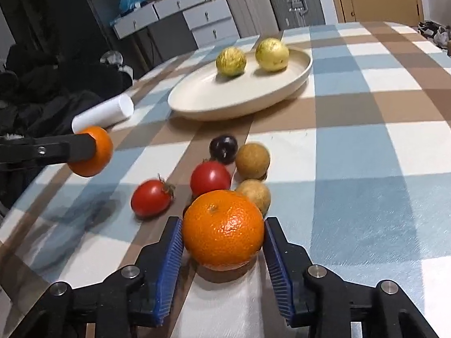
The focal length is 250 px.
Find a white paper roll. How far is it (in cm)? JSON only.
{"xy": [115, 110], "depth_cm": 38.8}
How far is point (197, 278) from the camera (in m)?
0.139
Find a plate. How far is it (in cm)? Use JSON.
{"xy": [205, 95], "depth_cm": 34.9}
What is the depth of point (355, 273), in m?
0.107
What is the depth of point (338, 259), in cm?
11.8
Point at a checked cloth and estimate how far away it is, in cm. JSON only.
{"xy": [400, 175], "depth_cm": 13.9}
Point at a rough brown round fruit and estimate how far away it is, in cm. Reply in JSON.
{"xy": [252, 159], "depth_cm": 17.5}
